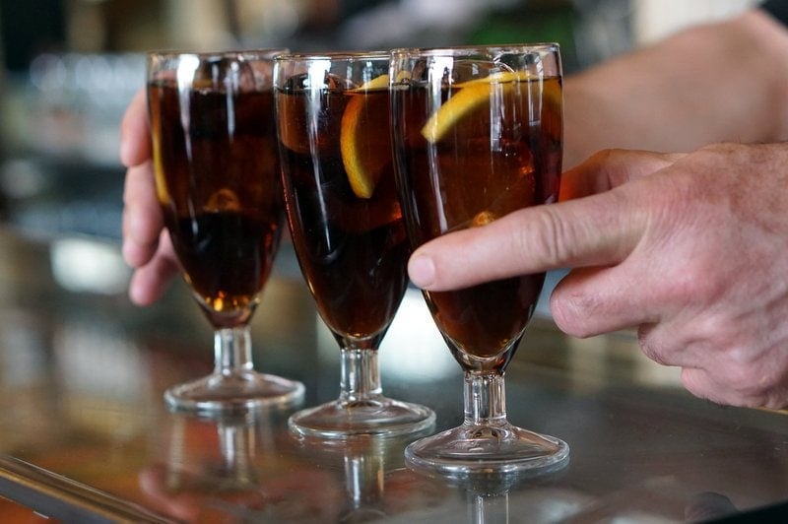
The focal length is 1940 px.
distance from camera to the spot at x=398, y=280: 0.787 metres
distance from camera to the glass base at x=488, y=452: 0.699 metres
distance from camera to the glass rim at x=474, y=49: 0.680 metres
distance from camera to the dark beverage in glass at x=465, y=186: 0.685 metres
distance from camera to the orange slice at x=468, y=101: 0.682 metres
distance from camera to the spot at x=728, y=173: 0.666 metres
